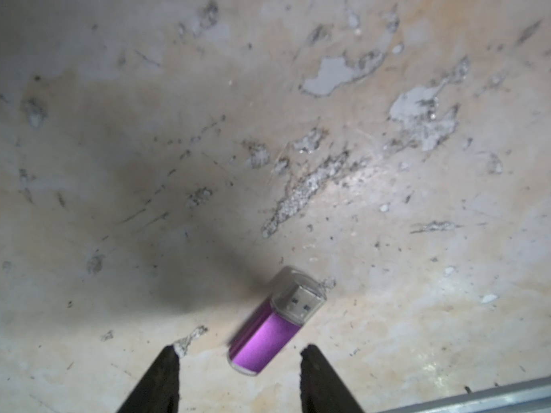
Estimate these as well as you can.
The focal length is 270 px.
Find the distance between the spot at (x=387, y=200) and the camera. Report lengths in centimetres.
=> 10.1
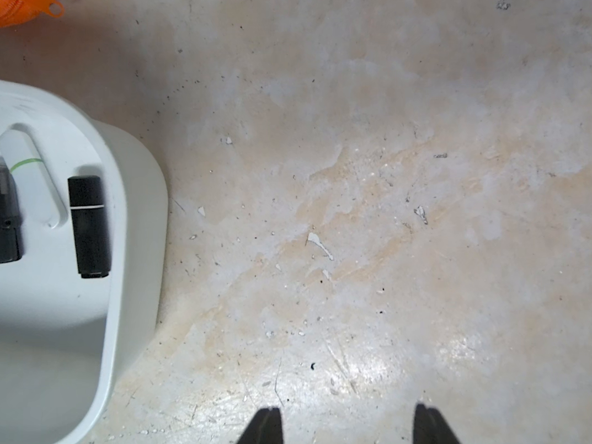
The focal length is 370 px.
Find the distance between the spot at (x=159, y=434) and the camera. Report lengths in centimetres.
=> 25.5
